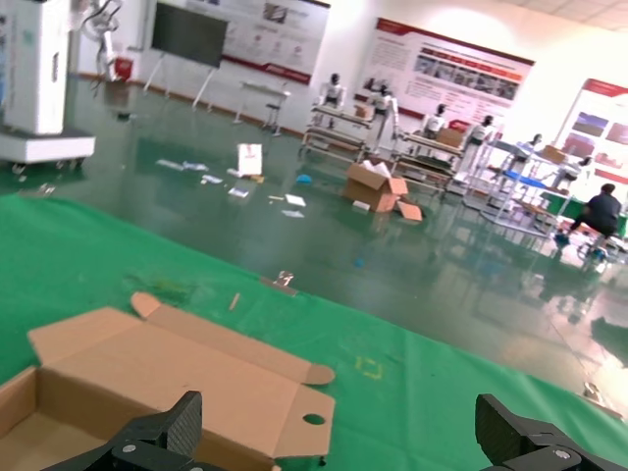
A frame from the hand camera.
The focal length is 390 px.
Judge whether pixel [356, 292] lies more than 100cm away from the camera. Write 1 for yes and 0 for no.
1
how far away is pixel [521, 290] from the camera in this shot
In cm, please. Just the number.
369.4
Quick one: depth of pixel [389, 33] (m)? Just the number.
6.479
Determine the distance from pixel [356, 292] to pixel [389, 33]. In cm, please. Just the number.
555.4
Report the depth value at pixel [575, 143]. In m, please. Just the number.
6.356
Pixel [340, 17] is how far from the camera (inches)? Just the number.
257.4
